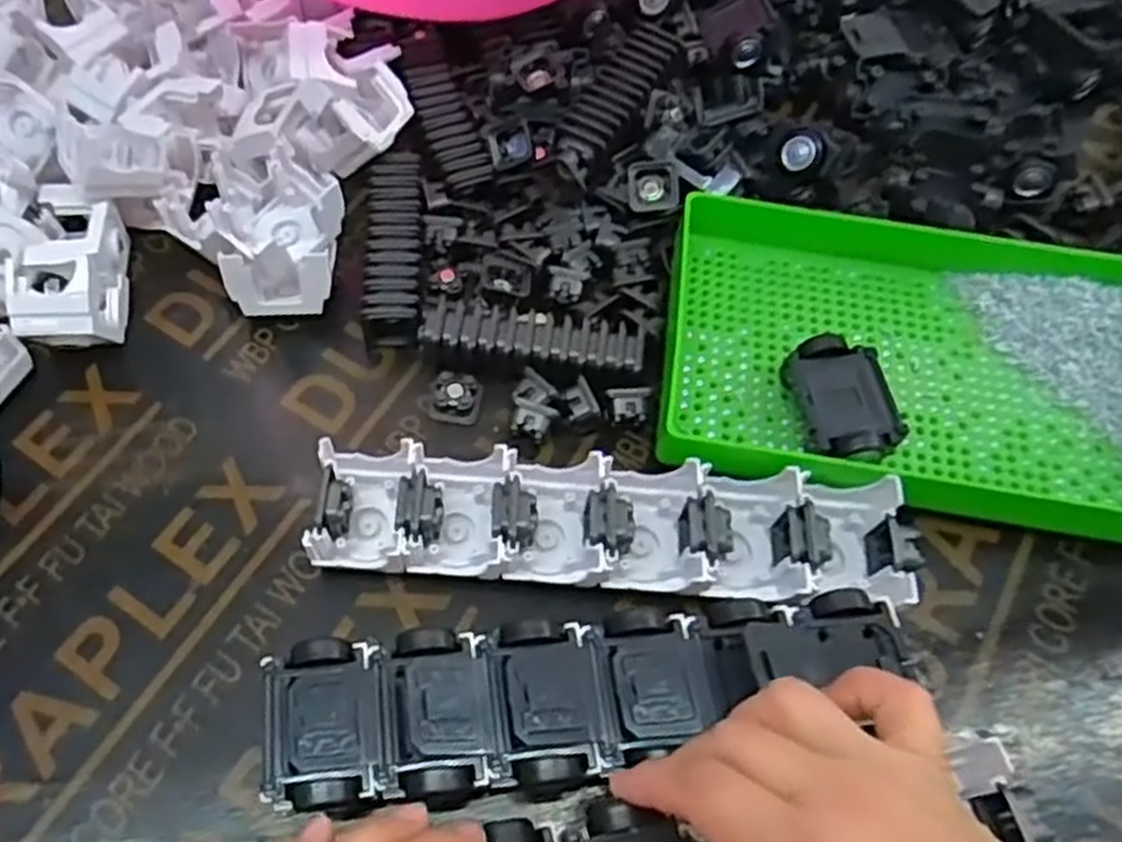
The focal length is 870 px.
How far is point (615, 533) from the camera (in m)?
0.374
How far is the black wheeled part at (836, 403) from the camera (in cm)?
41.2
